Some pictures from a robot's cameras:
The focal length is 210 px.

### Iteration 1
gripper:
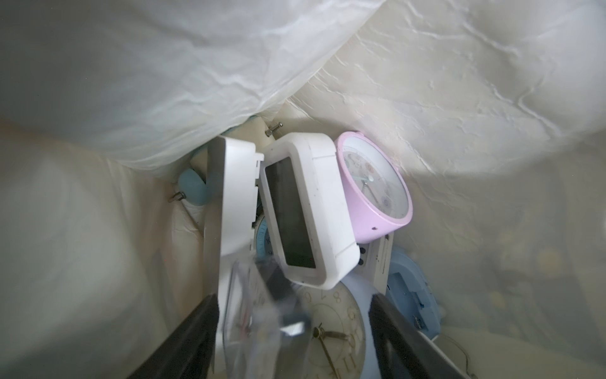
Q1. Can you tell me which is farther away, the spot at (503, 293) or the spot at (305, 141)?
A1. spot at (503, 293)

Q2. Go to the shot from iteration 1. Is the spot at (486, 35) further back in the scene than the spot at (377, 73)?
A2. No


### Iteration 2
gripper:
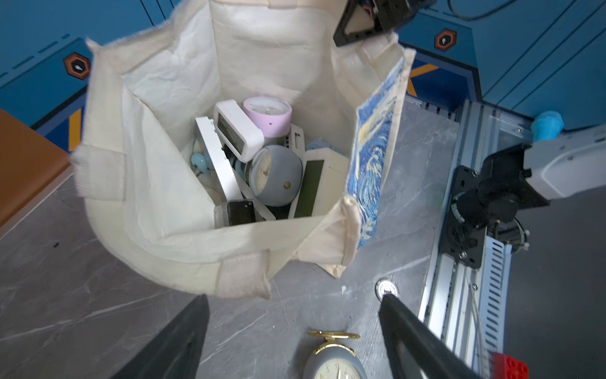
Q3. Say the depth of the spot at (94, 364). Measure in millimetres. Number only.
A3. 310

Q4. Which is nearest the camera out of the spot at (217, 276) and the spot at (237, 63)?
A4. spot at (217, 276)

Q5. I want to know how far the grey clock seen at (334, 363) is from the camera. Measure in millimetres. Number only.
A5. 282


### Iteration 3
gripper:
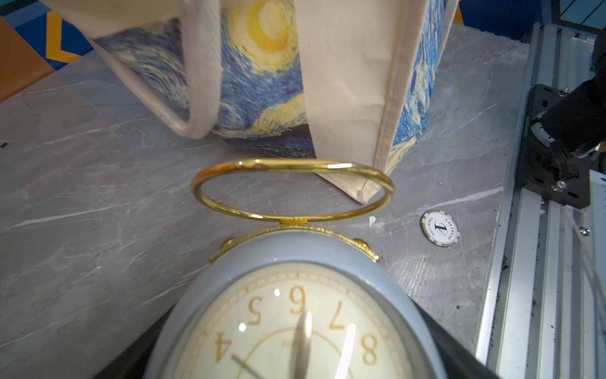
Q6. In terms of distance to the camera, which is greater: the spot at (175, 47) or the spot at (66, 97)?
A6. spot at (66, 97)

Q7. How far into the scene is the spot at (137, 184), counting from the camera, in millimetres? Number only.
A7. 268

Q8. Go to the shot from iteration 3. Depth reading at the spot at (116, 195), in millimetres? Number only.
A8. 262

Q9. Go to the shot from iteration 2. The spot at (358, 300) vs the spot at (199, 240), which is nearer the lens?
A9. spot at (199, 240)

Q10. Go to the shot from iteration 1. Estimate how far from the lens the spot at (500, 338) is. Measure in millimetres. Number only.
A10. 180

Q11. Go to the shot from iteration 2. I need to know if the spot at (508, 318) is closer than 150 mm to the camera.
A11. No

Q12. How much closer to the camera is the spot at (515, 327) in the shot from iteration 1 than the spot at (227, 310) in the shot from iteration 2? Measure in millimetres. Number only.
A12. 171

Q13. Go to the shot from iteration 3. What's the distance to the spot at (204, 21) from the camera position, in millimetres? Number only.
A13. 114

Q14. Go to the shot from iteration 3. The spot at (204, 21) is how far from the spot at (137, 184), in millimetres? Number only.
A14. 231

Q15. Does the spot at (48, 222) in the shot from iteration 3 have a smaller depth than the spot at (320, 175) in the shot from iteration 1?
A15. No

